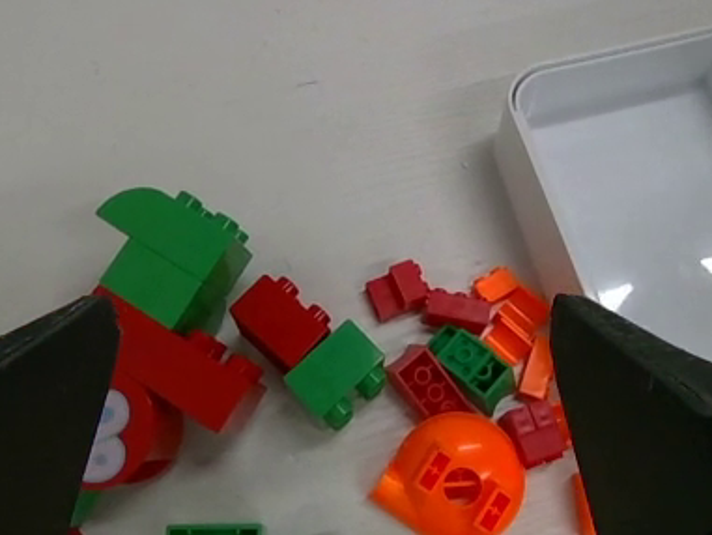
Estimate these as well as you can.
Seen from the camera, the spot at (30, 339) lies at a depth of 11.7 centimetres.
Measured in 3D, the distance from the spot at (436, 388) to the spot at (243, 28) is 19.0 centimetres.
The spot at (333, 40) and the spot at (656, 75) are 14.5 centimetres apart.
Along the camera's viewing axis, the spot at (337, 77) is 33.2 centimetres out.
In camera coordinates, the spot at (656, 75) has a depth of 30.7 centimetres.
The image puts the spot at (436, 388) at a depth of 27.1 centimetres.
